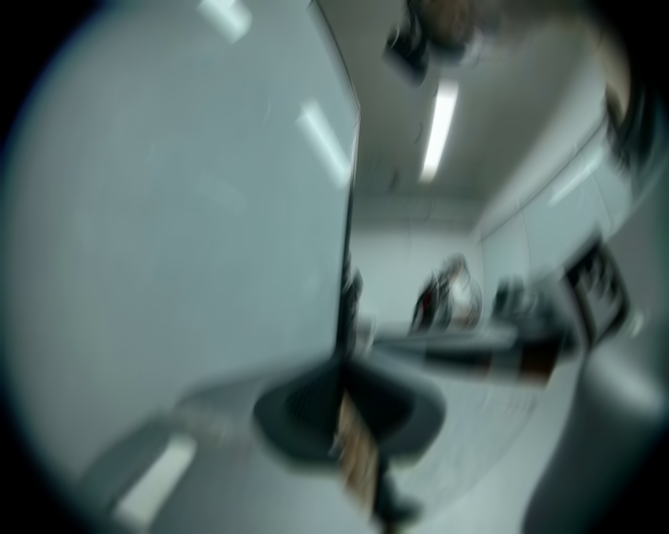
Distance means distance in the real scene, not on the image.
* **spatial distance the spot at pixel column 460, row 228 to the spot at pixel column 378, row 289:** 208 centimeters
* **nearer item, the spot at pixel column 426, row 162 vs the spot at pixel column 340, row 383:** the spot at pixel column 340, row 383
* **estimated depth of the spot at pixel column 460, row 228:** 261 centimeters
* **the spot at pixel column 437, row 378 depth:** 6 centimeters
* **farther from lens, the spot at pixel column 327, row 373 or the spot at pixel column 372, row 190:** the spot at pixel column 372, row 190
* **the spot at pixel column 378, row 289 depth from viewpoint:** 292 centimeters
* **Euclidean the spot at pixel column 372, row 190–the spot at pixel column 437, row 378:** 337 centimeters
